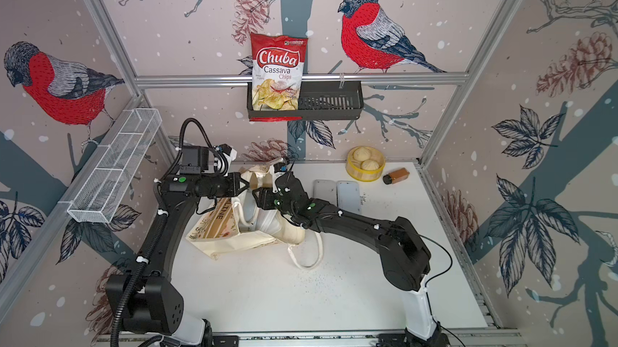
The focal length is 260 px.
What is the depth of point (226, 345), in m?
0.748
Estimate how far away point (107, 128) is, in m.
0.846
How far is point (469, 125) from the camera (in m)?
0.983
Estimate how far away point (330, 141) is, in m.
1.205
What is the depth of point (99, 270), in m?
0.807
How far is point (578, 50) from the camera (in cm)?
59.1
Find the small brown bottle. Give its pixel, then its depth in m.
(402, 174), 1.147 m
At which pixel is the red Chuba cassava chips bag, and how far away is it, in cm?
(279, 61), 84.5 cm
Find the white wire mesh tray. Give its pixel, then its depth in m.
(98, 200), 0.708 m
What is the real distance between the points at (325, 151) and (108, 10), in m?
0.923
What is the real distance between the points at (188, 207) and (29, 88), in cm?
46.5
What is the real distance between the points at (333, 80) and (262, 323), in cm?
84.3
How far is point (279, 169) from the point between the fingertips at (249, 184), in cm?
10.1
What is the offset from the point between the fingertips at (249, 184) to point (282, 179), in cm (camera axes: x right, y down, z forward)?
10.0, -1.4, -7.5
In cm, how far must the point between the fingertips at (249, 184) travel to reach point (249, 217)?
14.1
